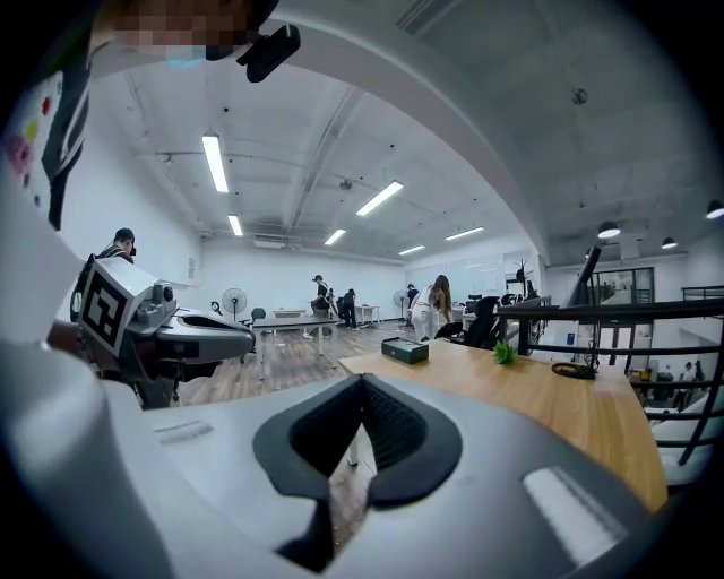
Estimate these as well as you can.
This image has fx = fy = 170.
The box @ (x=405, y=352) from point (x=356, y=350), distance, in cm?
291.7 centimeters.

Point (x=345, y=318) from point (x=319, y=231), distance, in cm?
324.1 centimeters.

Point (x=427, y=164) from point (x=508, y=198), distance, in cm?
210.0 centimeters.

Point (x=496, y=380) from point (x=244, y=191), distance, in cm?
480.7 centimeters.

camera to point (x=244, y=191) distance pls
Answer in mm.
3082 millimeters.

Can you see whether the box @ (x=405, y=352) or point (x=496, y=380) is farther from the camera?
The box @ (x=405, y=352).

